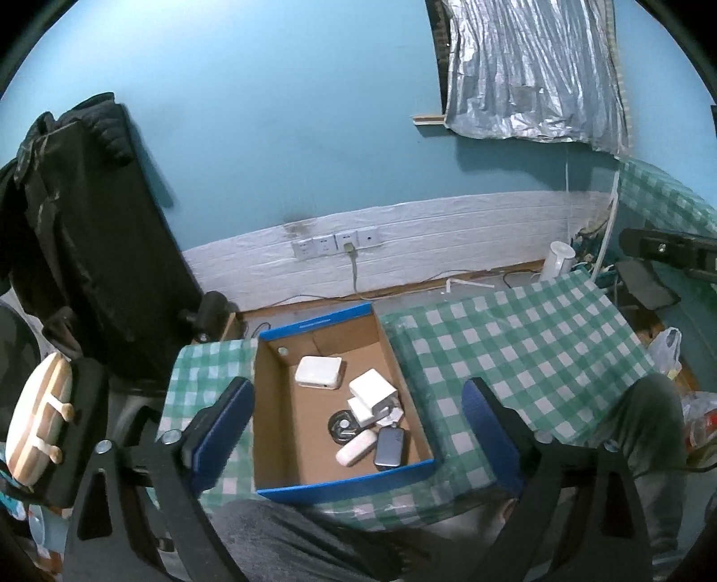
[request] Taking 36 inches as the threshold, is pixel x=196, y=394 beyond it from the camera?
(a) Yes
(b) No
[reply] (b) No
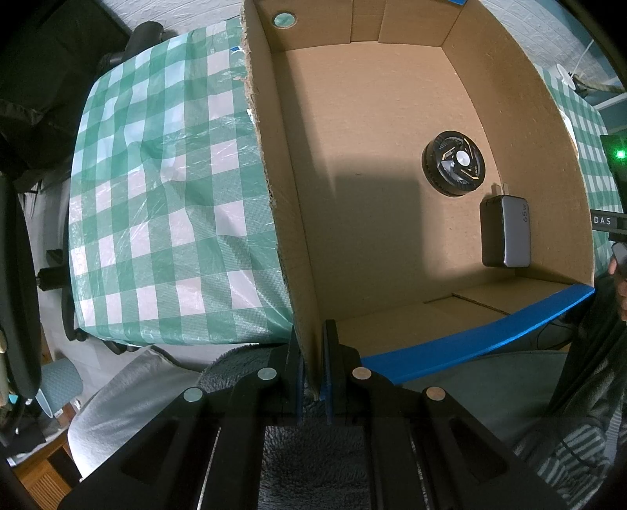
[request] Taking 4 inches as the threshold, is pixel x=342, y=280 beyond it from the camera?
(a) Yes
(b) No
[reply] (a) Yes
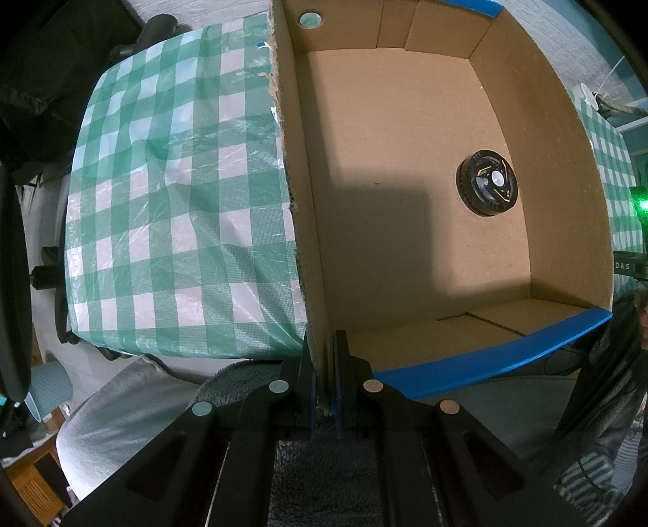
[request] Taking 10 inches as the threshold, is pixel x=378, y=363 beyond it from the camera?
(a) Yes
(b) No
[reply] (b) No
